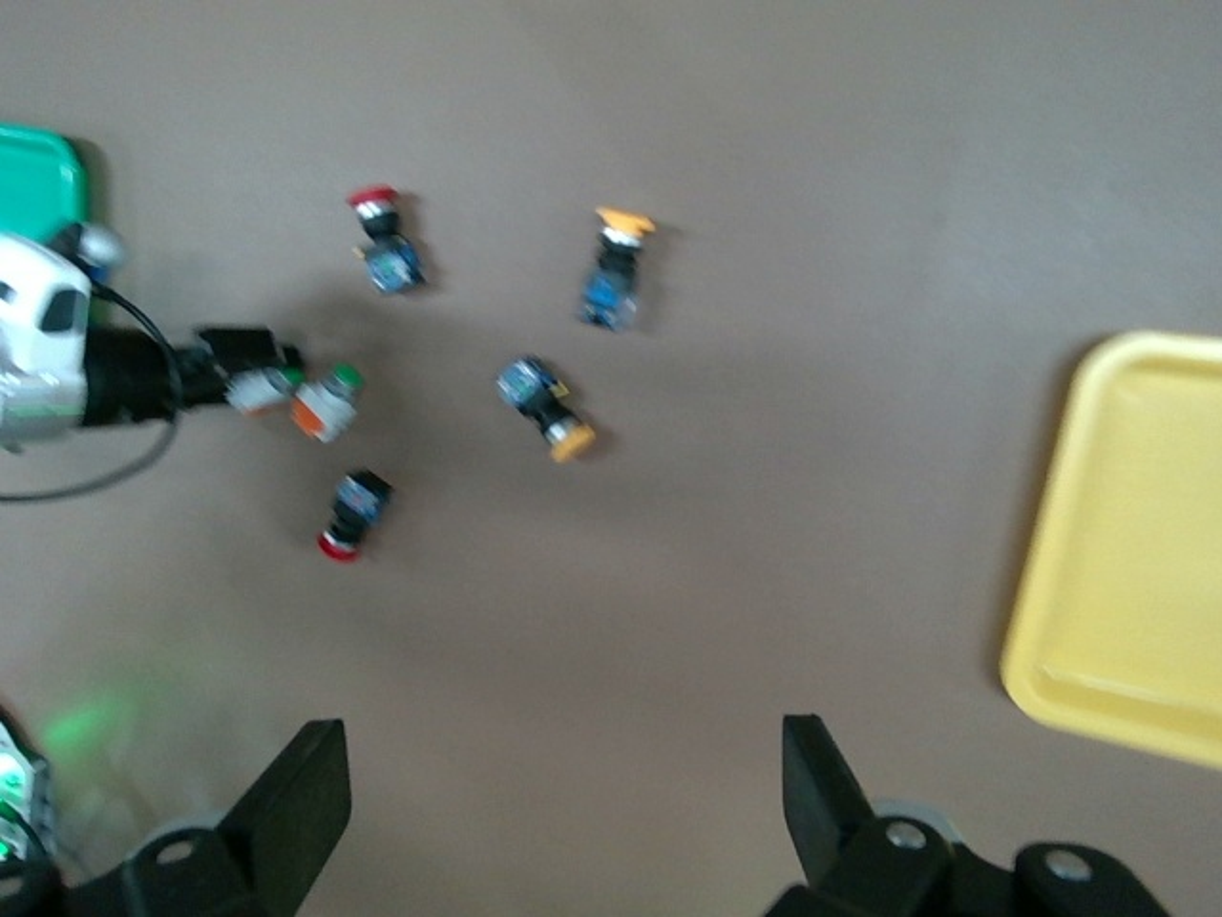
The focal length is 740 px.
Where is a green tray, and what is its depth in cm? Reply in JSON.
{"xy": [44, 190], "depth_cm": 69.7}
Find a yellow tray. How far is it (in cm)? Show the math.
Pixel: (1114, 644)
Edges: (1112, 339), (1112, 740)
Span in the image = 740 - 339 = 401 px
True span ≈ 26.5 cm
Depth = focal length * true span / span in the image = 740 * 26.5 / 401 = 48.9 cm
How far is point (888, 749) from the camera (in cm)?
56.6
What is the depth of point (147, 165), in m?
0.67
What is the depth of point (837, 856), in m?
0.11
